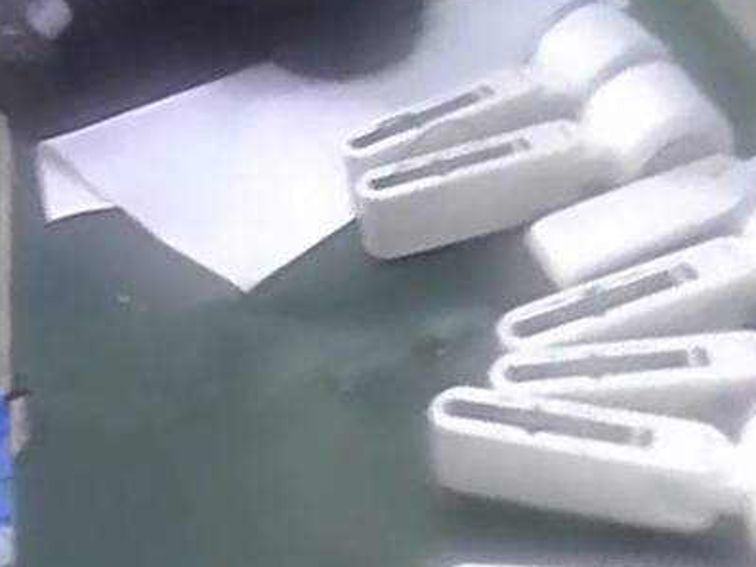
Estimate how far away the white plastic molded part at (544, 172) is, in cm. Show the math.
Endpoints: (357, 227), (708, 99)
Actual span: about 16.9 cm
Span in the image = sqrt((708 - 357)^2 + (227 - 99)^2) = 374 px
Focal length: about 1180 px
Depth = focal length * actual span / span in the image = 1180 * 16.9 / 374 = 53.3 cm
